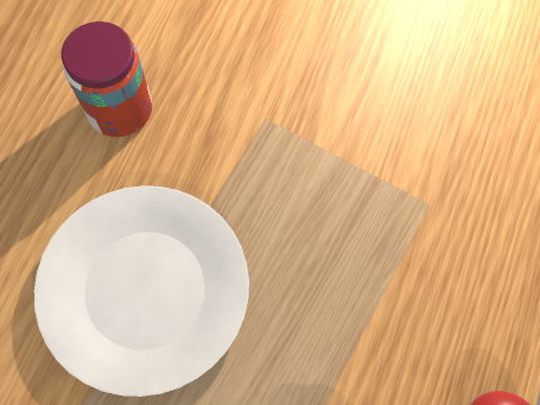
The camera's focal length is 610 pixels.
**Question:** Give the depth of the spot at (x=122, y=118) relative to the camera. Round it. Tell me briefly.
**Answer:** I'd estimate 0.71 meters.

**Question:** How far from the camera would you say the jar at (x=107, y=78) is? Round it. Tell me briefly.
**Answer:** The camera is 0.64 meters from the jar at (x=107, y=78).

**Question:** The plate at (x=141, y=291) is how far from the camera? Round it. Tell me briefly.
**Answer:** Roughly 0.68 meters from the viewpoint.

**Question:** How far is it from the jar at (x=107, y=78) over to the plate at (x=141, y=291)? Round it. Tell me briefly.
**Answer:** About 0.23 meters apart.

**Question:** Camera distance of the spot at (x=44, y=316)? Round it. Tell me briefly.
**Answer:** The spot at (x=44, y=316) sits about 0.65 meters away.

